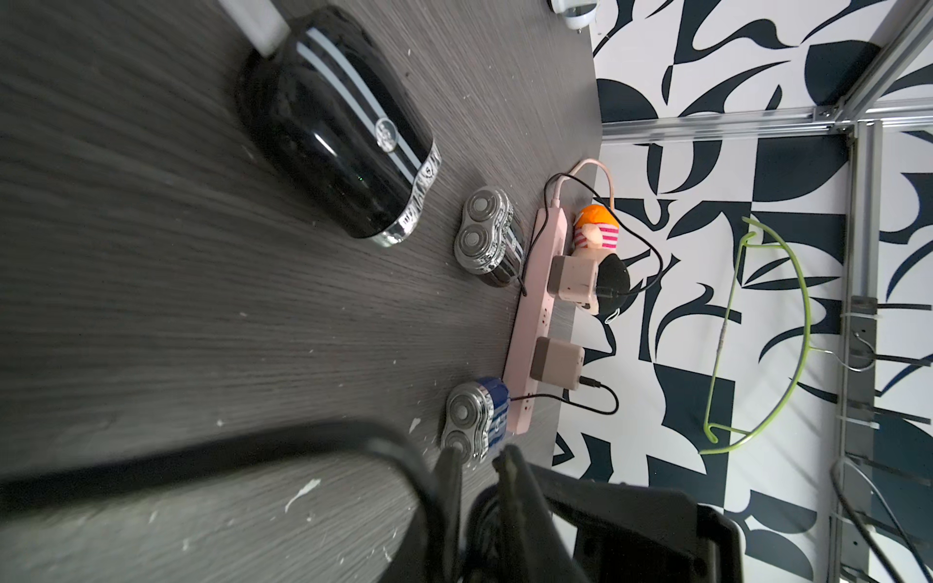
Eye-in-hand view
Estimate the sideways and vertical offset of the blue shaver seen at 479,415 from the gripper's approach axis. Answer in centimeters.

You'd move 0.3 cm right and 9.0 cm down.

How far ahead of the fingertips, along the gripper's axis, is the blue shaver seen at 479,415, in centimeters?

It's 9.8 cm.

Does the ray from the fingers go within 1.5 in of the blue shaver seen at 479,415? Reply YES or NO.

NO

